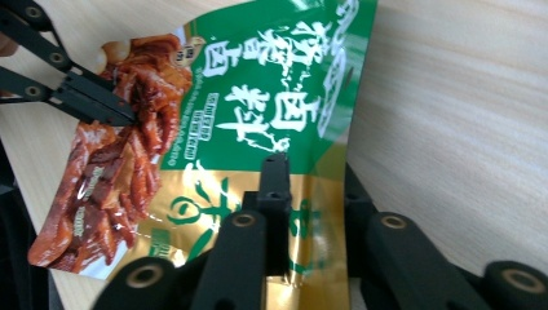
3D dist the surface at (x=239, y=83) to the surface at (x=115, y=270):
117 mm.
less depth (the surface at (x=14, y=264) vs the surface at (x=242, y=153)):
The surface at (x=242, y=153).
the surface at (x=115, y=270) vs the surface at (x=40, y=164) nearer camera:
The surface at (x=115, y=270).
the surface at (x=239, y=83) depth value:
144 mm.
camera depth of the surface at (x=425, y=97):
116 mm.
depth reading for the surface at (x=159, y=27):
214 mm.
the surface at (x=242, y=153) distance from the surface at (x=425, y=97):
82 mm.
